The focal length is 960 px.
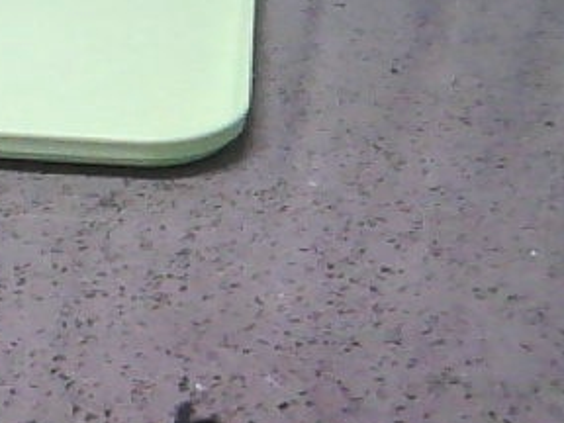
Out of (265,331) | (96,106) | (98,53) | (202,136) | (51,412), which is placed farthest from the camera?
(98,53)

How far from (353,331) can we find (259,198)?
0.231ft

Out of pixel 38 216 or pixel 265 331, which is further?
pixel 38 216

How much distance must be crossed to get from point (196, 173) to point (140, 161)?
0.064ft

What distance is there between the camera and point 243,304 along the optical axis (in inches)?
9.97

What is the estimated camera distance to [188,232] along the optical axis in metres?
0.28

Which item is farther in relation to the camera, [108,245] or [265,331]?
[108,245]

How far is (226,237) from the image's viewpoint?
0.28 meters

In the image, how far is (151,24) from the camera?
0.43 meters

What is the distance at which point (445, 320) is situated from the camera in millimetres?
255

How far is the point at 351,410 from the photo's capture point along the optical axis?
22.1 centimetres

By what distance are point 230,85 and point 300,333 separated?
15.1 centimetres

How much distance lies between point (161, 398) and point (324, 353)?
0.04 m

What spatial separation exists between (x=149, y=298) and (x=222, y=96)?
0.13 metres

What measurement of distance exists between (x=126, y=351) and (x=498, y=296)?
0.10 m

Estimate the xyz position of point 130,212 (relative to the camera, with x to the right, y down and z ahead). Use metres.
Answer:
(-0.046, 0.000, 0.290)

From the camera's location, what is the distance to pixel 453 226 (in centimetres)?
29.7

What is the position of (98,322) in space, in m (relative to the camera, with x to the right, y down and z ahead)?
(-0.046, 0.028, 0.241)

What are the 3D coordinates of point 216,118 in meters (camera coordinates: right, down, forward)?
(-0.023, -0.033, 0.345)

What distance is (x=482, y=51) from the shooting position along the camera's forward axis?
42.7 centimetres

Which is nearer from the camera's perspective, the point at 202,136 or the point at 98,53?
the point at 202,136

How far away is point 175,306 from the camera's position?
25.0 centimetres

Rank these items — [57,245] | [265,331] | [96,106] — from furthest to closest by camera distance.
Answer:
[96,106] > [57,245] > [265,331]
